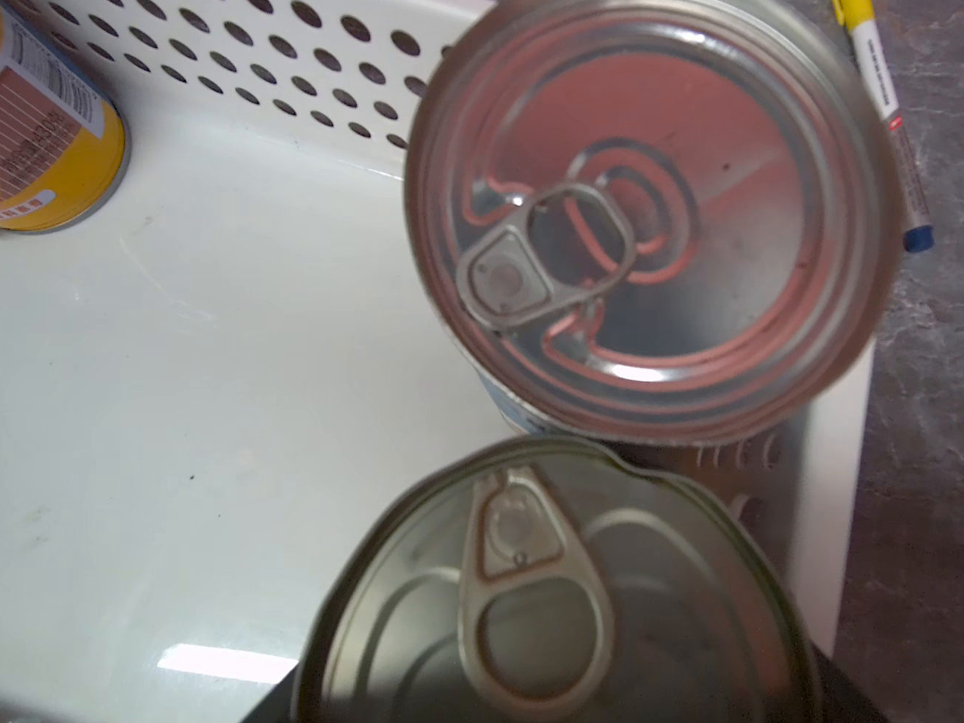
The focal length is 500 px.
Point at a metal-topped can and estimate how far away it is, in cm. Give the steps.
Location: (656, 213)
Edges: (406, 202), (900, 202)
Size in pixels = 900 − 406 = 494 px
Actual size ≈ 8.7 cm
Depth = focal length × actual size / size in pixels = 500 × 8.7 / 494 = 8.8 cm
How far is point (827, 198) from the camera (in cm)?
8.8
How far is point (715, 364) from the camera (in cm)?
8.3
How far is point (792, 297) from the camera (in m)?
0.085
